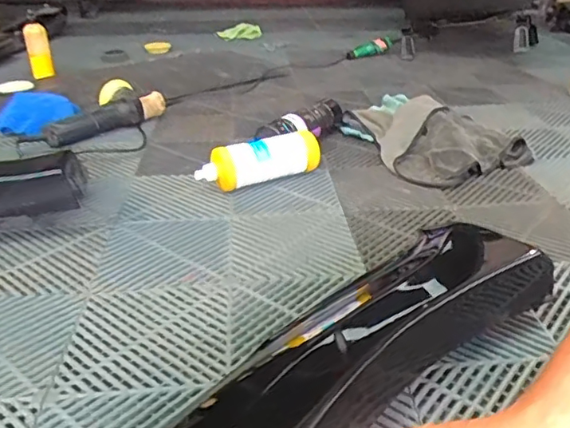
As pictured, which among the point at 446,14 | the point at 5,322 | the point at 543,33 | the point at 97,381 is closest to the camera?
the point at 97,381

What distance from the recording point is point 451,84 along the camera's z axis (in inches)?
66.11

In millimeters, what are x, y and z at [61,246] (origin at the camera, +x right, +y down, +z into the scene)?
(-351, 51, 887)

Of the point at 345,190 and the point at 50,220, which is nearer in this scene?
the point at 50,220

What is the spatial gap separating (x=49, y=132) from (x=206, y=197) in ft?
1.420

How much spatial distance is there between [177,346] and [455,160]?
0.661 meters

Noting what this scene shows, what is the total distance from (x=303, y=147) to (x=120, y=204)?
1.184 ft

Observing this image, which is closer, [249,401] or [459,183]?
[249,401]

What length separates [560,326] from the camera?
69.7 cm

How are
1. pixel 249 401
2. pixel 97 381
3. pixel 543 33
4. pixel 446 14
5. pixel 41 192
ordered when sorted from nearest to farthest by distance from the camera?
pixel 249 401 < pixel 97 381 < pixel 41 192 < pixel 446 14 < pixel 543 33

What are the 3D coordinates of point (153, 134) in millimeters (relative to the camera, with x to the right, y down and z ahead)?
(-307, -186, 1311)

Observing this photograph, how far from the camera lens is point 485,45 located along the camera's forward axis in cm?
190.2

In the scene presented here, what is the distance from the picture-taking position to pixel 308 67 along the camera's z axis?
5.930 ft

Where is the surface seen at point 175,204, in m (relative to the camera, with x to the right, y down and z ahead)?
(-0.193, -0.016, 0.990)

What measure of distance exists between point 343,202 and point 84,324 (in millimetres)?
482

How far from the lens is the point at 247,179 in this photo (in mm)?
1042

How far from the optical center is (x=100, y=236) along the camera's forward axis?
90.8 centimetres

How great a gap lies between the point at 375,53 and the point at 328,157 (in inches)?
36.30

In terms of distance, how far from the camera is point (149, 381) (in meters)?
0.636

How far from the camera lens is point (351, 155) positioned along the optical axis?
3.948 ft

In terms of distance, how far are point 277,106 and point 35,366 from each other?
99.6 centimetres

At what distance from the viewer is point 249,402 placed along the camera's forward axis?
0.561m
